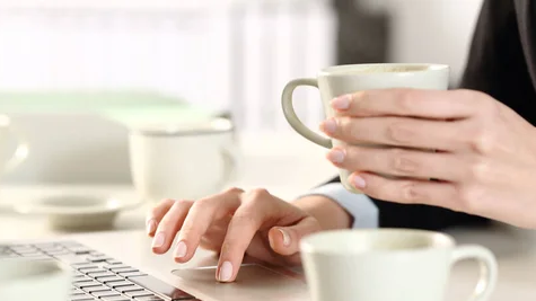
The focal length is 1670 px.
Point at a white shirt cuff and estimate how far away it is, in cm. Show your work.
Pixel: (350, 204)
Edges: (318, 186), (377, 221)
Size in the image = sqrt((377 - 318)^2 + (221 - 186)^2) = 69 px
True size ≈ 5.9 cm
Distance from the camera = focal length * true size / size in the image = 1670 * 5.9 / 69 = 142.8 cm
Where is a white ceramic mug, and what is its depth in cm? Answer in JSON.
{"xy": [387, 297], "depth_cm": 103.7}
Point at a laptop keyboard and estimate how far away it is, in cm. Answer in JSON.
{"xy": [108, 291], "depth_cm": 121.8}
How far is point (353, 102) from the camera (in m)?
1.19
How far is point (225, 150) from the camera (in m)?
1.61
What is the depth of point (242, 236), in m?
1.26
